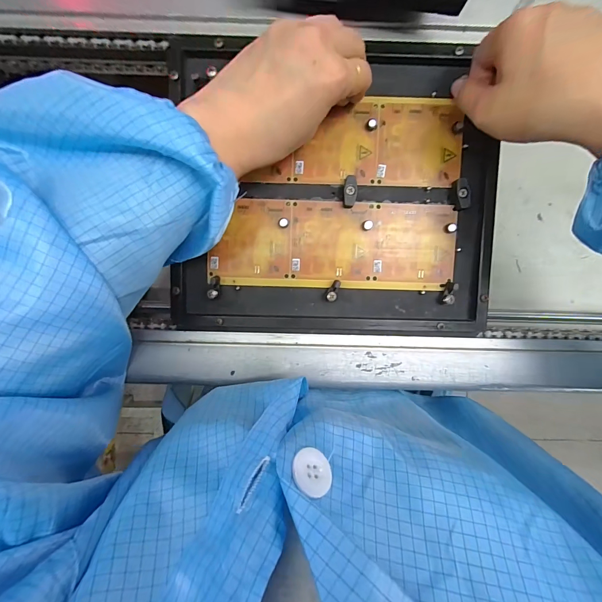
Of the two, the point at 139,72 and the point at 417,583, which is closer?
the point at 417,583

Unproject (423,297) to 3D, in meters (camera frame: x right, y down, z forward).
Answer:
(0.108, -0.003, 0.284)

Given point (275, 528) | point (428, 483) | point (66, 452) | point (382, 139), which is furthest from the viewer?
point (382, 139)

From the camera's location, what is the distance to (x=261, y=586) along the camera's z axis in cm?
11.5

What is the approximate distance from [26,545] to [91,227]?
0.15 meters

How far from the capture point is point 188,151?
6.44 inches

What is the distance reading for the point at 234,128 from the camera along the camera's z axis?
0.20 m

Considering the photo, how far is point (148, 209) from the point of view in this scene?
7.08 inches

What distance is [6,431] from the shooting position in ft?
0.46

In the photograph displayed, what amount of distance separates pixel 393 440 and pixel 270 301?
0.15 meters

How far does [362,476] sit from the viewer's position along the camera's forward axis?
0.512 ft

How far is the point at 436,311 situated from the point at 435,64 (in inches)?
7.87

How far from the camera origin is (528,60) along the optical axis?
0.19 meters

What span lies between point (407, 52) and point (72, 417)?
346 mm

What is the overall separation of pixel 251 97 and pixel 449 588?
25.8 cm

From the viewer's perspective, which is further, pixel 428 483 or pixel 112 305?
pixel 112 305

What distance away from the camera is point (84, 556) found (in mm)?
135

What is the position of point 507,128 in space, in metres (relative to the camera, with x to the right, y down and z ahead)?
(0.131, -0.109, 0.203)

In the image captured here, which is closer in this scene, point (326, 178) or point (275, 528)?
point (275, 528)

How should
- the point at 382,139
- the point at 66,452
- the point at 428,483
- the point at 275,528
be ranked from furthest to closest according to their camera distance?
the point at 382,139 → the point at 66,452 → the point at 428,483 → the point at 275,528

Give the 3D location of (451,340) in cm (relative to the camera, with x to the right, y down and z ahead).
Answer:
(13.4, 3.5, 28.5)

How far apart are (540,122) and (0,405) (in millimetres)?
316

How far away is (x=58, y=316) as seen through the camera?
0.533ft
